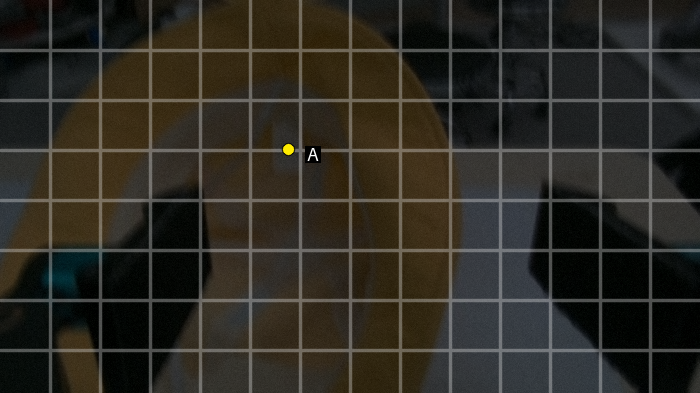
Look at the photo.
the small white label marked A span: 1.3 in
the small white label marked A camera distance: 9.9 in
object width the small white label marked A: 0.8 in
